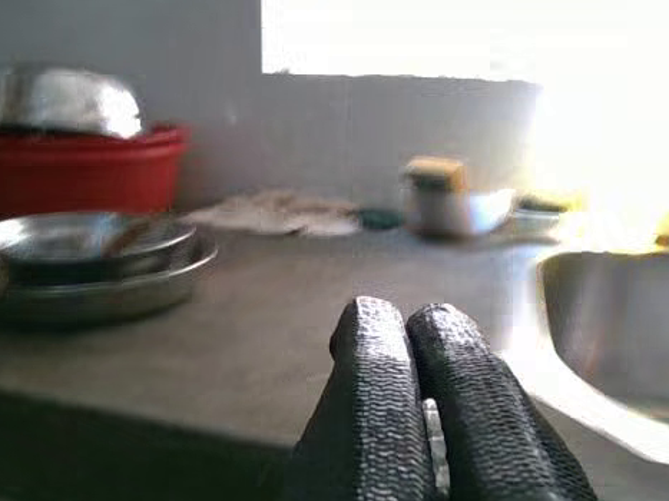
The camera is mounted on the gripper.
Measured in 3D, the distance from pixel column 159, row 148 to pixel column 172, row 172 is 5.0 centimetres.
The estimated depth of pixel column 205, row 375 from the camera is 32.5 centimetres.
The camera sees pixel column 186, row 26 at a depth of 85.6 centimetres.
Measured from the camera, the farther of pixel column 172, row 172 and pixel column 247, row 453 is pixel column 172, row 172.
The distance from the camera to pixel column 507, row 261 is 58.9 centimetres.
The distance between the camera and pixel column 159, row 148 comes out to 70.7 centimetres.
